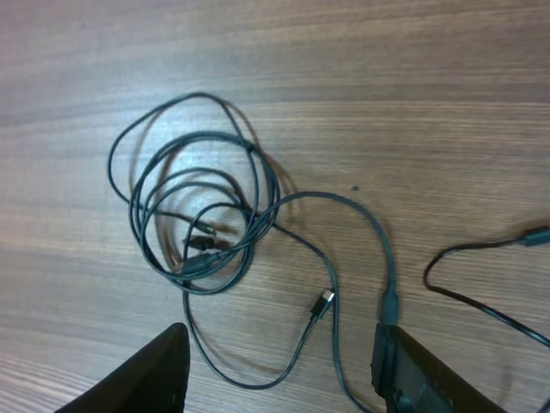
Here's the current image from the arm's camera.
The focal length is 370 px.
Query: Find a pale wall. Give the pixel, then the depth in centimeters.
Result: No pale wall in this image
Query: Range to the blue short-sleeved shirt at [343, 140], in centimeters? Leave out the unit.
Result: No blue short-sleeved shirt in this image
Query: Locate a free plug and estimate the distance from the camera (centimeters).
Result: [542, 234], 24.3 cm
